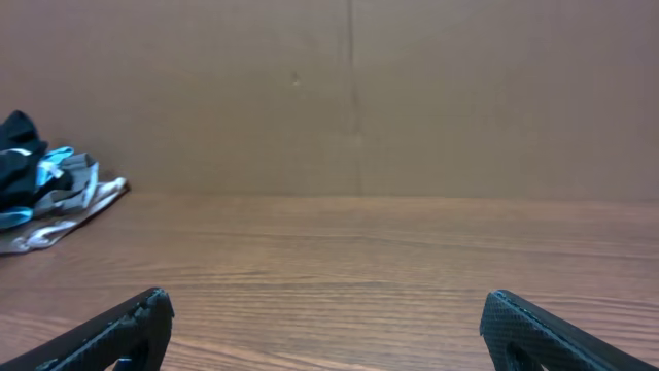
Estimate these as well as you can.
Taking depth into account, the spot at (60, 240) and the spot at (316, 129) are 50cm apart.
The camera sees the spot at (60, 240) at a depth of 59cm.
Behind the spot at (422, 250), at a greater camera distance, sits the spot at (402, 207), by 13cm.
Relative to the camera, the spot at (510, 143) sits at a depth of 54cm.
